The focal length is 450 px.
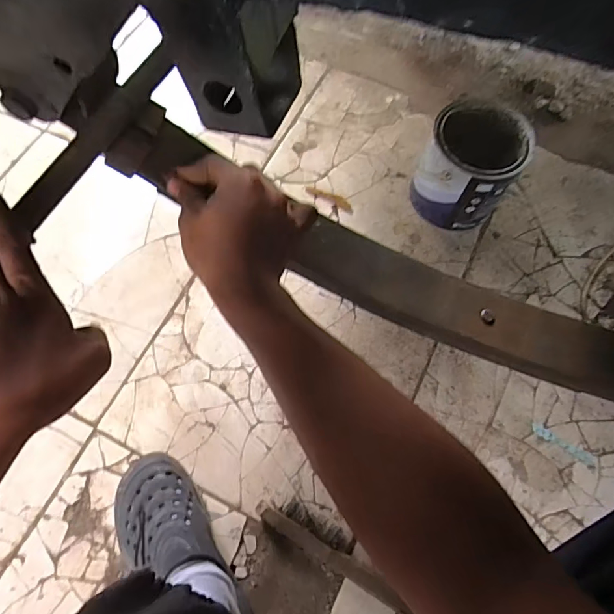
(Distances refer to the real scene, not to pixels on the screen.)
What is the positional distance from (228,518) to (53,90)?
0.54 metres

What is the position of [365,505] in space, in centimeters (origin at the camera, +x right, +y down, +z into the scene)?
(3.7, 12.3, 28.0)

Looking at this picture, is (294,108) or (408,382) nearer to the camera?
(408,382)

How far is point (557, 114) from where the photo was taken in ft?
2.72

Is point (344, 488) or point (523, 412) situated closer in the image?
point (344, 488)

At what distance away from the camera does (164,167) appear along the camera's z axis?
0.40m

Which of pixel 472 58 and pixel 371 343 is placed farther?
pixel 472 58

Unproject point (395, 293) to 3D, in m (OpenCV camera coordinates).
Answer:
(0.092, -0.014, 0.466)

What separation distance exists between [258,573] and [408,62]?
0.91m

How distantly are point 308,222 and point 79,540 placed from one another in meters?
0.54

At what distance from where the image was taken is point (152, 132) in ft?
1.29

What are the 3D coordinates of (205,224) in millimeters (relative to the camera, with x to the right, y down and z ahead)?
(-78, -63, 344)

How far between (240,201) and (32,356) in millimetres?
174

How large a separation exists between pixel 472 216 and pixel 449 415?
0.32 meters

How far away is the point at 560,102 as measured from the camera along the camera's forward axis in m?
0.83

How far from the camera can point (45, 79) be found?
306 mm

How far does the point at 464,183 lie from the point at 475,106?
11.6cm

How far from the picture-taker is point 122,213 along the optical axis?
2.644 ft

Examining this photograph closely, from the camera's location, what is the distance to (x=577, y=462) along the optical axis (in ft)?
2.13

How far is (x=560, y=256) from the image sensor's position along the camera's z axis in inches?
29.68

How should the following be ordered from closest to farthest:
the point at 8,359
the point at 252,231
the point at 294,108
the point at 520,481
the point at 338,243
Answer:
the point at 8,359, the point at 252,231, the point at 338,243, the point at 520,481, the point at 294,108

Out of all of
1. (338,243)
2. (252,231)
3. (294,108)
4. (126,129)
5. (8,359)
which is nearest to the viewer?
(8,359)

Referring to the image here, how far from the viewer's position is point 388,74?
86.7cm
